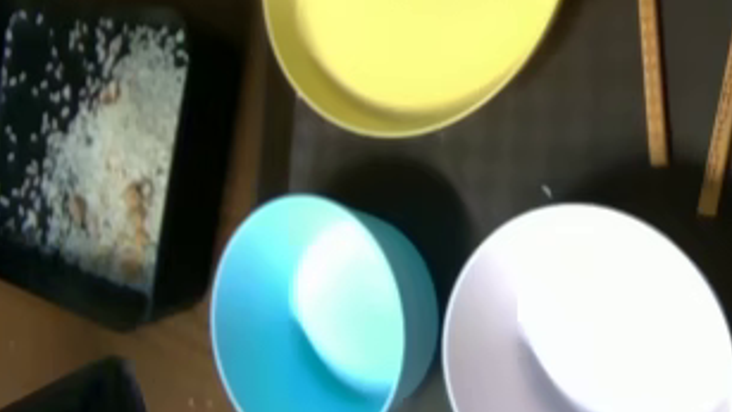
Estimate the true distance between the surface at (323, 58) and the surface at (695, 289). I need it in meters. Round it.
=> about 0.23 m
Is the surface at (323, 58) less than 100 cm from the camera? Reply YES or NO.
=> YES
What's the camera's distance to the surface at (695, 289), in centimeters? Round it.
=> about 28 cm
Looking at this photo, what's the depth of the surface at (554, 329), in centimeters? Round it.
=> about 33 cm
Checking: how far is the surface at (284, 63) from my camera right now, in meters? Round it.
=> about 0.42 m
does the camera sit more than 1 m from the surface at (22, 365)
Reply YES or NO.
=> NO
